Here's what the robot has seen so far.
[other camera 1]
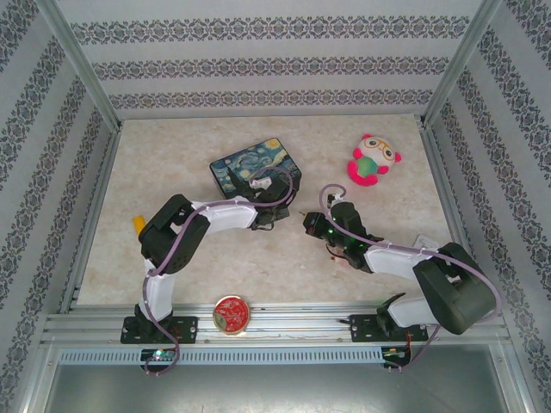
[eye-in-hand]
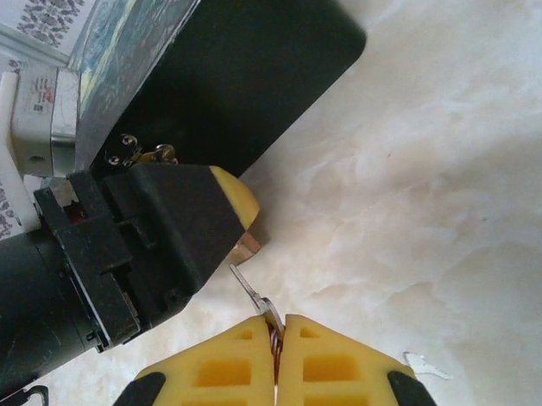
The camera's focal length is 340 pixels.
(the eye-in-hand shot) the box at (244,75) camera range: 16.9 cm
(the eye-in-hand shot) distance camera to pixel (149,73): 15.3 cm
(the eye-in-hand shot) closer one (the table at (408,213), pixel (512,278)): Pixel (512,278)
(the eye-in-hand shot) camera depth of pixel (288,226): 18.9 cm
